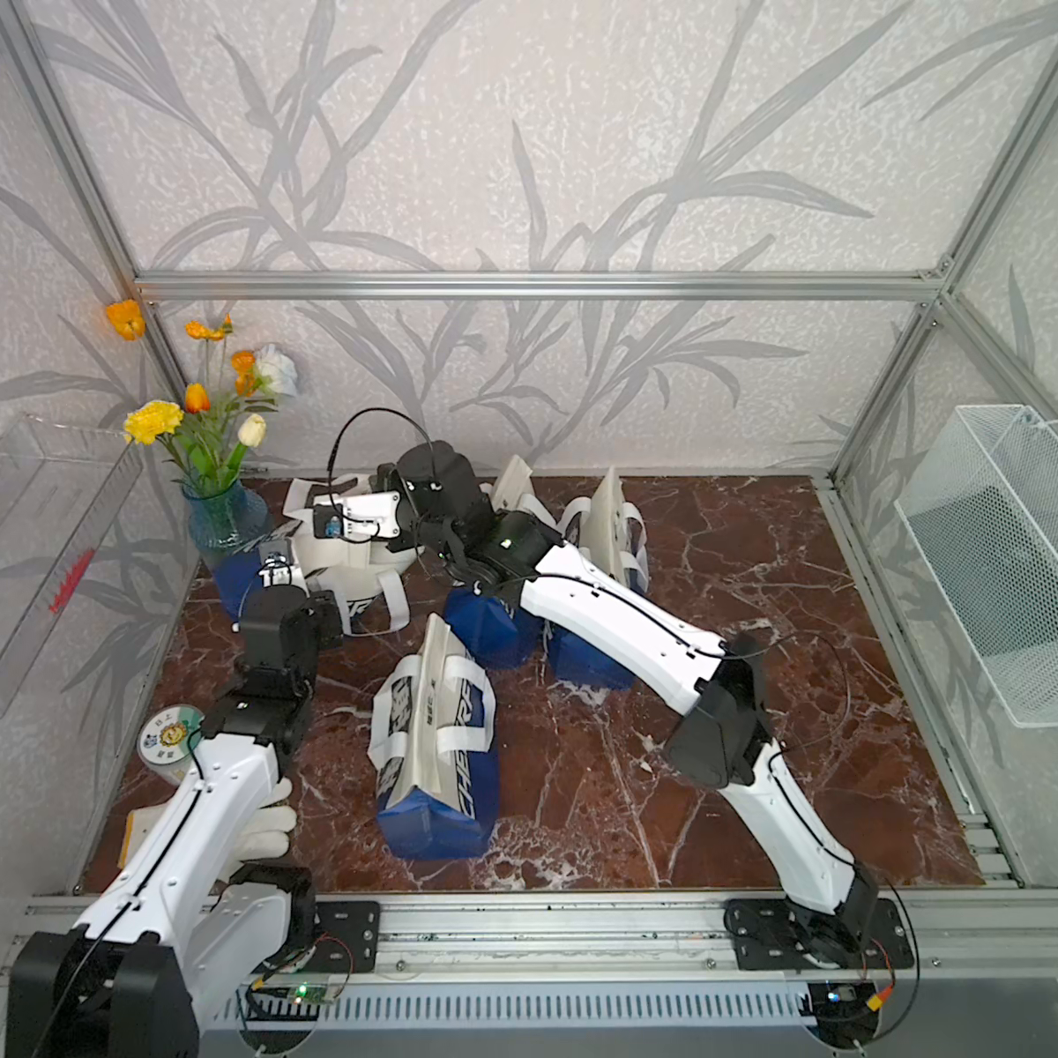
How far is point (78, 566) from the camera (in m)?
0.702
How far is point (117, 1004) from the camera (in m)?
0.384
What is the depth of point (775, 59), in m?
0.768
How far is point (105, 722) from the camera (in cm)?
92.5
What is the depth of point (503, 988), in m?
0.729
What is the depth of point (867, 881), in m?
0.663
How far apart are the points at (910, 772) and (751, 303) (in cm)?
71.3
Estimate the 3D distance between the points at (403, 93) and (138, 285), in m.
0.471
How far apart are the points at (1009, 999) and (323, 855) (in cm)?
79.6
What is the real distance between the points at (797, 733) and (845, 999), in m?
0.305
